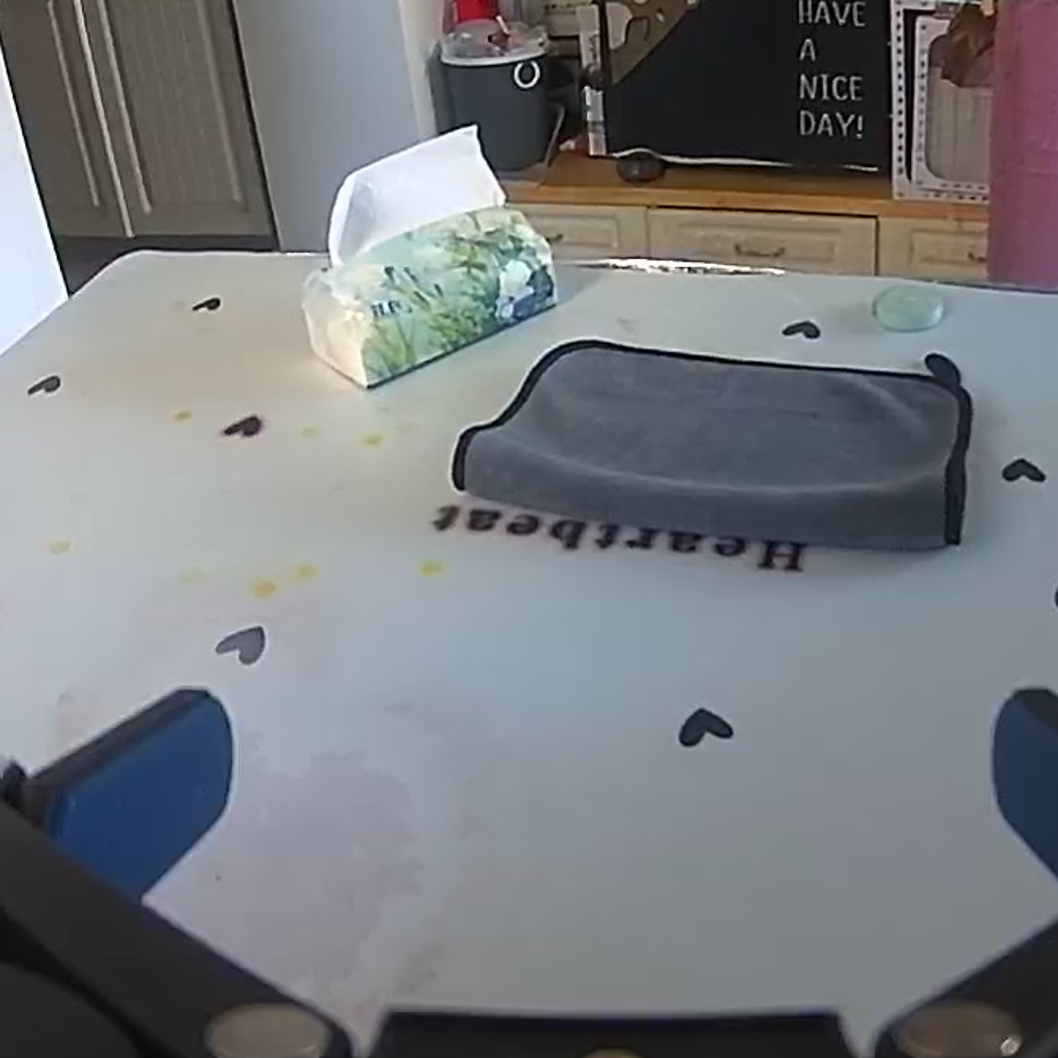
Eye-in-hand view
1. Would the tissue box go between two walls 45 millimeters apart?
No
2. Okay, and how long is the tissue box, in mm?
~190 millimeters
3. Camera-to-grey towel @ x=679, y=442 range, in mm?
~727 millimeters
